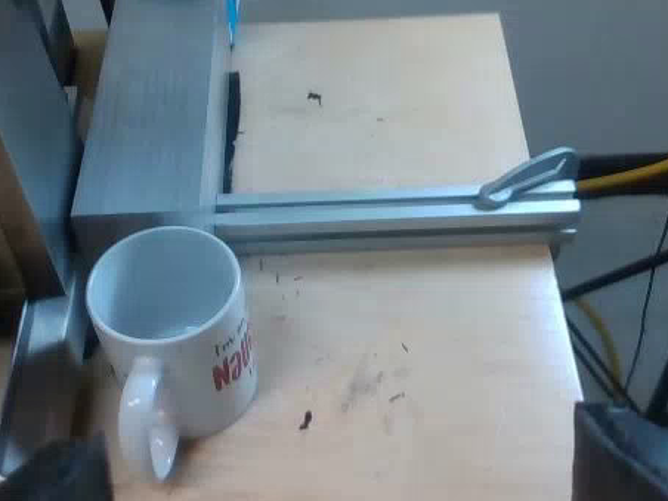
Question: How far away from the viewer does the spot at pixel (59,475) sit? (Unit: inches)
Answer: Around 3.8 in.

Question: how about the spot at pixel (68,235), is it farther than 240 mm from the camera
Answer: yes

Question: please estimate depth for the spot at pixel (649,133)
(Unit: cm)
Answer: I'd estimate 148.8 cm.

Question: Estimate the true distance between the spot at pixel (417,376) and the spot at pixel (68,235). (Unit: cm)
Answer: About 22.7 cm apart.

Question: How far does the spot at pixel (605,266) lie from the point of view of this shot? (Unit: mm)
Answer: Around 1700 mm.

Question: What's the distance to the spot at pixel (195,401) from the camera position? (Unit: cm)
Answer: Roughly 48.9 cm.

